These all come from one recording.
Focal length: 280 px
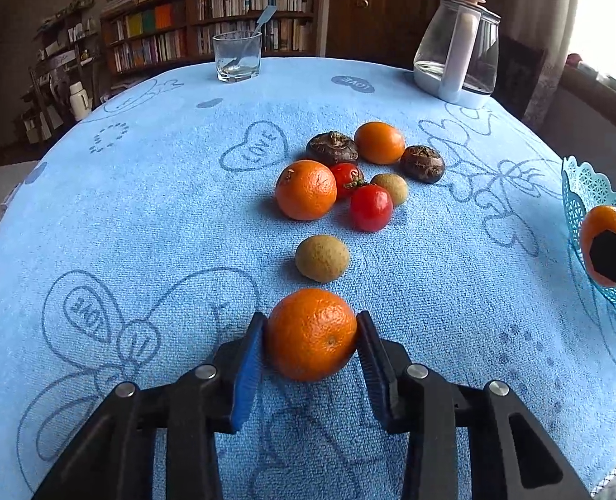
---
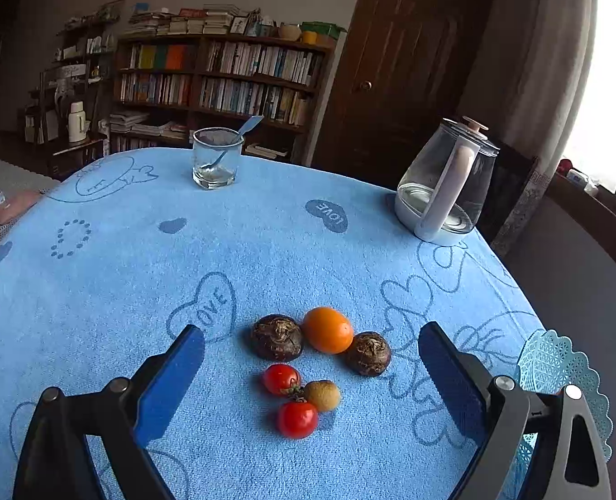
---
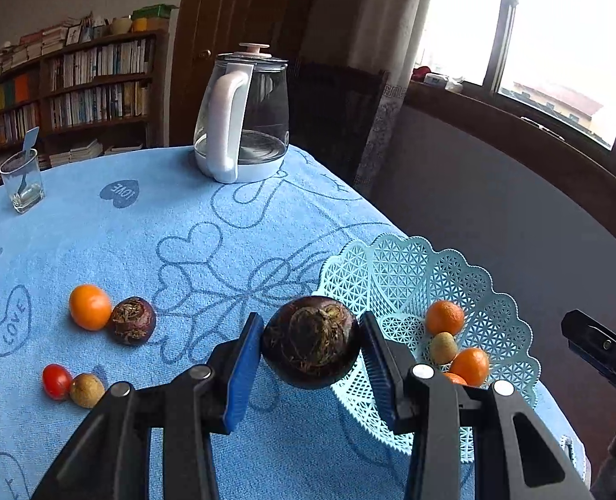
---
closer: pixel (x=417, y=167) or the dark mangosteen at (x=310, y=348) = dark mangosteen at (x=310, y=348)
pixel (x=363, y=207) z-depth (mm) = 395
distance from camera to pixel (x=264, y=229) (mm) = 312
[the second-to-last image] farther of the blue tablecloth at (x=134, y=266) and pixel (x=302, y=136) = pixel (x=302, y=136)
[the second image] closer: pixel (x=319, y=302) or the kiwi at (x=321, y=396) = kiwi at (x=321, y=396)
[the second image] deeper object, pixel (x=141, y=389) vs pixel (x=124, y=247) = pixel (x=124, y=247)
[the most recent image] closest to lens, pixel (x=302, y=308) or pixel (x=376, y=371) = pixel (x=376, y=371)
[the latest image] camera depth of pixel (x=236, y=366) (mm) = 80
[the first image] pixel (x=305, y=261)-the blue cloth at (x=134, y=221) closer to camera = pixel (x=305, y=261)
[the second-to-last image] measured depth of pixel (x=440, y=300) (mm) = 306
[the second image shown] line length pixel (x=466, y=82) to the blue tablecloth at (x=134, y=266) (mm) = 1915
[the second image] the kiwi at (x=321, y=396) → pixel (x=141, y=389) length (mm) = 138
